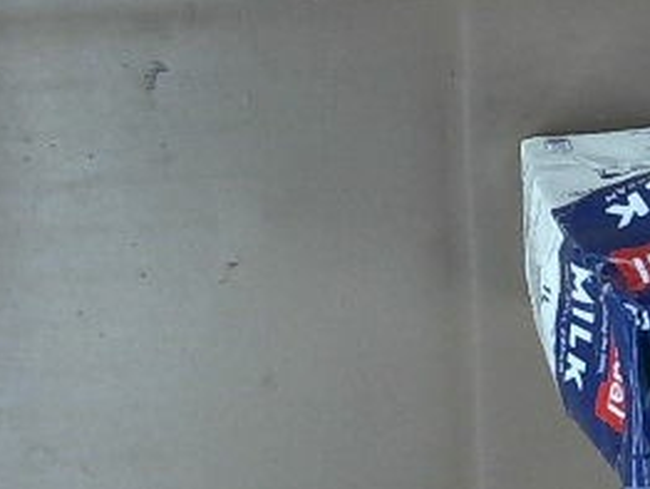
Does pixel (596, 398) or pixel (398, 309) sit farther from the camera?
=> pixel (398, 309)
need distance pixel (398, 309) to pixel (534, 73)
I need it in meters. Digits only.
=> 0.11
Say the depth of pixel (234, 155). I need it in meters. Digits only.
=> 0.45
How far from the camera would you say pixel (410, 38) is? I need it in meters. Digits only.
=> 0.43
